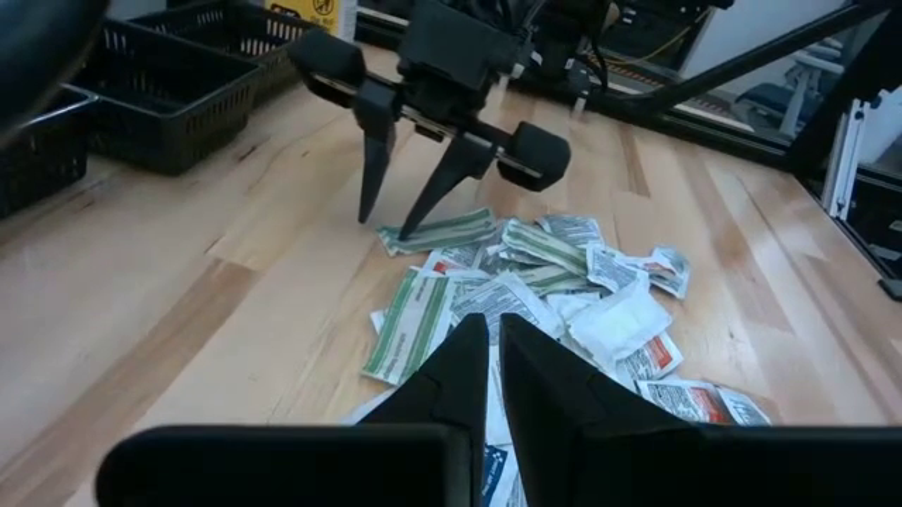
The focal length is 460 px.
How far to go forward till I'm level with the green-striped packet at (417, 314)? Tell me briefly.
The green-striped packet at (417, 314) is 5.1 in ahead.
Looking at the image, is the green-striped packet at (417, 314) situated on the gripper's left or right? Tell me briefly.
For the green-striped packet at (417, 314), it's left.
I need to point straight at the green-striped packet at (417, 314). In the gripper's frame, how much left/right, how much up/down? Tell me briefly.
Move 1.2 in left and 2.4 in down.
